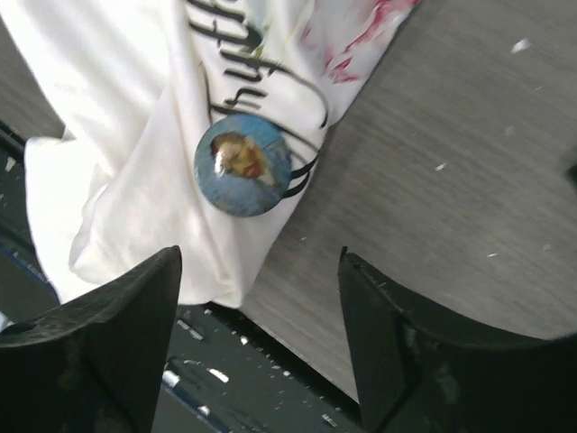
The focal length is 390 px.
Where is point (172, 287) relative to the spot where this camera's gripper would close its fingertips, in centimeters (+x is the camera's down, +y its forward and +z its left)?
(0.8, -1.3, 2.9)

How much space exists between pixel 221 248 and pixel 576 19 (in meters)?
0.183

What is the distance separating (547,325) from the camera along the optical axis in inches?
7.56

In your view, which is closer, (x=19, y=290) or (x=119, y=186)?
(x=119, y=186)

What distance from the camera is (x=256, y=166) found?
0.156 metres

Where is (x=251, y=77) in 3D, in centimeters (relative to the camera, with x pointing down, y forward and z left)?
(-6.0, 16.8, 1.6)

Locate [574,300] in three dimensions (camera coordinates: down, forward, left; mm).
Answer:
(39, 188, -133)

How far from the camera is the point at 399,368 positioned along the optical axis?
0.277 feet

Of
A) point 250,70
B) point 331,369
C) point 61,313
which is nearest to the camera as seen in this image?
point 61,313

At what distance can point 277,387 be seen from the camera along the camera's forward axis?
0.227m

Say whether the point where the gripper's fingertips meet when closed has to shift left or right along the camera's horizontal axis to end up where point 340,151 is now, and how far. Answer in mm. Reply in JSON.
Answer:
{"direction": "right", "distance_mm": 38}

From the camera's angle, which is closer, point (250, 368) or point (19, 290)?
point (250, 368)

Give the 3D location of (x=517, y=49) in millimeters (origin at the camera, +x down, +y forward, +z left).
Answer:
(-75, 181, -103)

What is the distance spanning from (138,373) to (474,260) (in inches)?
6.41

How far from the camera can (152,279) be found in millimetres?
112

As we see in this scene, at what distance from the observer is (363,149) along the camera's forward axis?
20.1 cm

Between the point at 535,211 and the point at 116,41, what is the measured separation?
21.5cm

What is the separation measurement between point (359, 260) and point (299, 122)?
0.221 ft

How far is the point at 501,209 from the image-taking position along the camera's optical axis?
0.190 meters

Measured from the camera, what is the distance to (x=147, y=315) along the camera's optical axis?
107 millimetres

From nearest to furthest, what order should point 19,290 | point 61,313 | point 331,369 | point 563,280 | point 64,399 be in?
point 64,399, point 61,313, point 563,280, point 331,369, point 19,290

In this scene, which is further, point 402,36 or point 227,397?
point 227,397

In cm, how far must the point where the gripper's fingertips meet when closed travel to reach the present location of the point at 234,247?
2.7

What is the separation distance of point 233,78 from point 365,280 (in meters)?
0.108

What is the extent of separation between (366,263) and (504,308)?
0.353 feet

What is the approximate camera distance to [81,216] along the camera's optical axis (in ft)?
0.720

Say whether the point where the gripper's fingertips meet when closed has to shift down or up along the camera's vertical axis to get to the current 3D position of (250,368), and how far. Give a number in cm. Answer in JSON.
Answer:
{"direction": "down", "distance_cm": 7.3}
